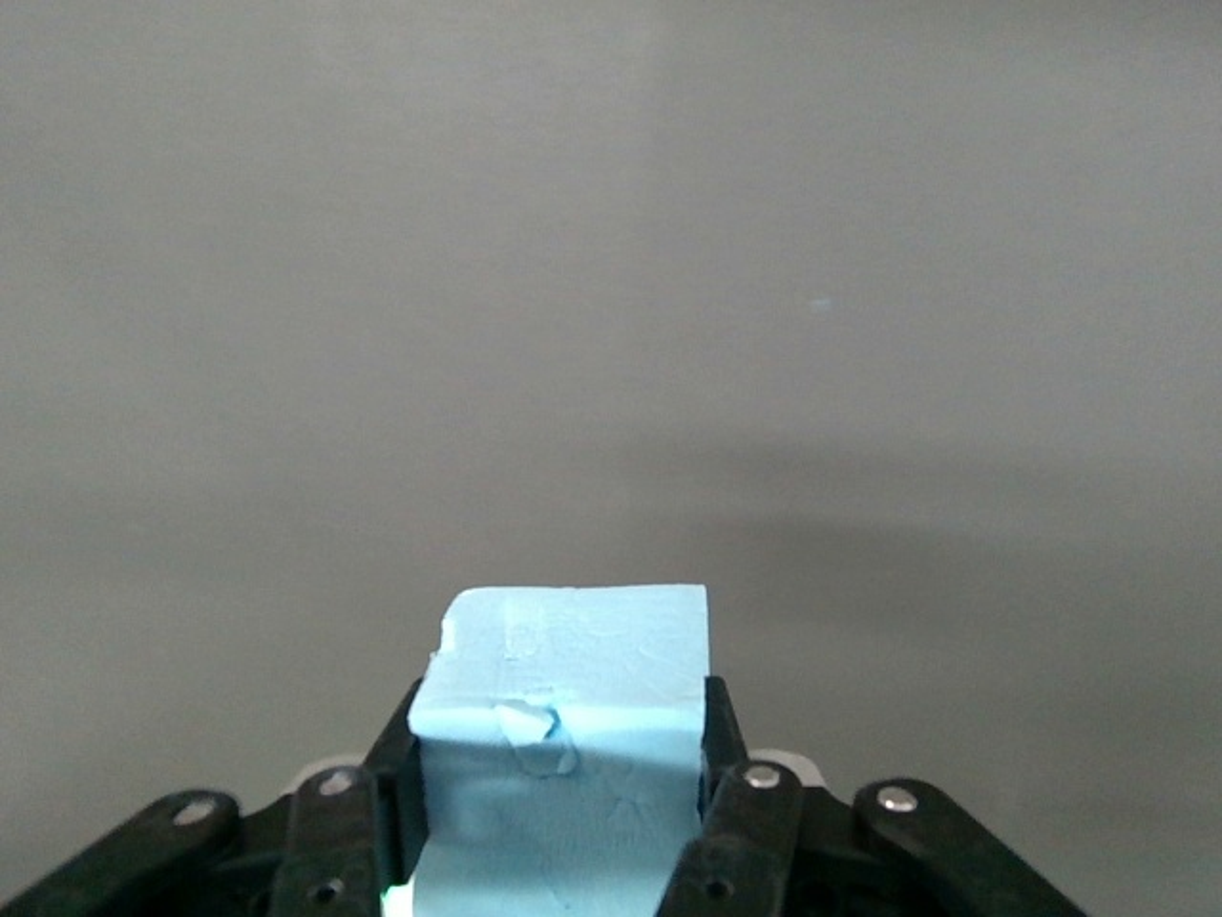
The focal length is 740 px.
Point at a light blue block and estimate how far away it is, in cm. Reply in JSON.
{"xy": [558, 711], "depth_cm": 12.9}
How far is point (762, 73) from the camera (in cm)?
47.0
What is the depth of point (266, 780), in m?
0.648
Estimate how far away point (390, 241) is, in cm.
50.7
